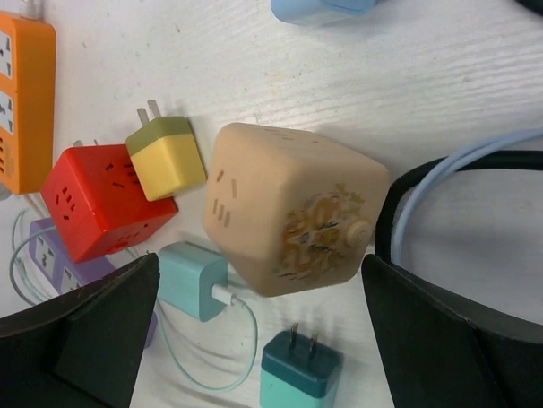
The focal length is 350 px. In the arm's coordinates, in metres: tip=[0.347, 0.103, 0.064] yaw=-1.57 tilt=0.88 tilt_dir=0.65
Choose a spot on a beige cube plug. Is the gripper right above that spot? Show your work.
Beige cube plug: at (295, 199)
Spot straight below the gripper: (321, 235)
Gap right in the image ≈ 0.026 m (as if seen from straight overhead; perspective puts the point's pixel left of the landing spot)
Gap up in the image ≈ 0.032 m
Image right, in the arm's axes = (cos(yaw), sin(yaw)) = (cos(-1.57), sin(-1.57)) = (0.001, -1.000)
Image up, in the arm's axes = (-sin(yaw), cos(yaw)) = (1.000, 0.001)
Move = gap right · image right + gap up · image up = 0.026 · (0.001, -1.000) + 0.032 · (1.000, 0.001) = (0.032, -0.026) m
New position = tip + move = (0.347, 0.103) + (0.032, -0.026) = (0.379, 0.077) m
Length of the move = √(0.032² + (-0.026)²) = 0.041 m
Lined up (within 0.02 m)? 0.041 ≥ 0.02, so no
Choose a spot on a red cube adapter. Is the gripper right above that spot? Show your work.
Red cube adapter: at (101, 212)
Spot straight below the gripper: (321, 235)
Gap right in the image ≈ -0.117 m
Gap up in the image ≈ 0.008 m
Image right, in the arm's axes = (cos(yaw), sin(yaw)) = (cos(-1.57), sin(-1.57)) = (0.001, -1.000)
Image up, in the arm's axes = (-sin(yaw), cos(yaw)) = (1.000, 0.001)
Move = gap right · image right + gap up · image up = -0.117 · (0.001, -1.000) + 0.008 · (1.000, 0.001) = (0.008, 0.117) m
New position = tip + move = (0.347, 0.103) + (0.008, 0.117) = (0.355, 0.220) m
Length of the move = √(0.008² + 0.117²) = 0.117 m
Lined up (within 0.02 m)? 0.117 ≥ 0.02, so no
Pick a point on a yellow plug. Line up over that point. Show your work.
Yellow plug: at (163, 151)
Spot straight below the gripper: (321, 235)
Gap right in the image ≈ -0.092 m
Gap up in the image ≈ 0.044 m
Image right, in the arm's axes = (cos(yaw), sin(yaw)) = (cos(-1.57), sin(-1.57)) = (0.001, -1.000)
Image up, in the arm's axes = (-sin(yaw), cos(yaw)) = (1.000, 0.001)
Move = gap right · image right + gap up · image up = -0.092 · (0.001, -1.000) + 0.044 · (1.000, 0.001) = (0.044, 0.092) m
New position = tip + move = (0.347, 0.103) + (0.044, 0.092) = (0.391, 0.195) m
Length of the move = √(0.044² + 0.092²) = 0.102 m
Lined up before moving (within 0.02 m)? 0.102 ≥ 0.02, so no
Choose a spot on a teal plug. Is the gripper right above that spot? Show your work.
Teal plug: at (301, 368)
Spot straight below the gripper: (321, 235)
Gap right in the image ≈ 0.002 m
Gap up in the image ≈ -0.070 m
Image right, in the arm's axes = (cos(yaw), sin(yaw)) = (cos(-1.57), sin(-1.57)) = (0.001, -1.000)
Image up, in the arm's axes = (-sin(yaw), cos(yaw)) = (1.000, 0.001)
Move = gap right · image right + gap up · image up = 0.002 · (0.001, -1.000) + (-0.070) · (1.000, 0.001) = (-0.070, -0.002) m
New position = tip + move = (0.347, 0.103) + (-0.070, -0.002) = (0.277, 0.101) m
Length of the move = √((-0.070)² + (-0.002)²) = 0.070 m
Lined up (within 0.02 m)? 0.070 ≥ 0.02, so no
